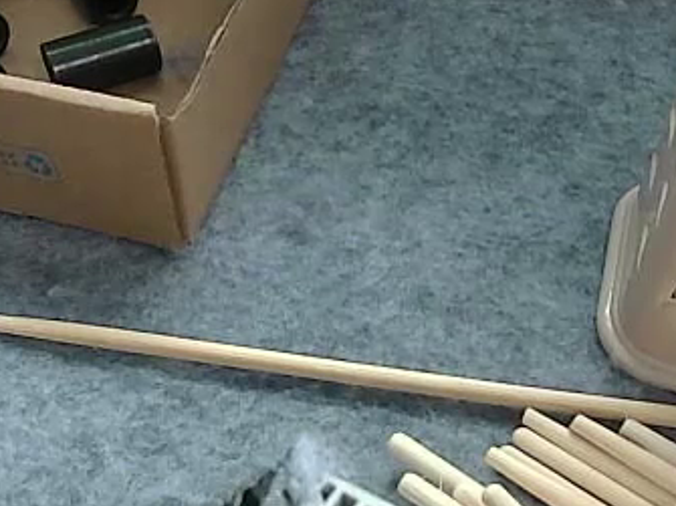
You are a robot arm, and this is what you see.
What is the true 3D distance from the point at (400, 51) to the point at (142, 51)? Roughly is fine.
9 cm.
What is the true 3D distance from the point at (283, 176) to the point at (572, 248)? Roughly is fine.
9 cm.
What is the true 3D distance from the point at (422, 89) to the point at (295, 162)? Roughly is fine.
5 cm.
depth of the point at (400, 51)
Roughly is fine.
32 cm.
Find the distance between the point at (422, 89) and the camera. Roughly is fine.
31 cm.
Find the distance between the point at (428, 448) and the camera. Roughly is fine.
22 cm.
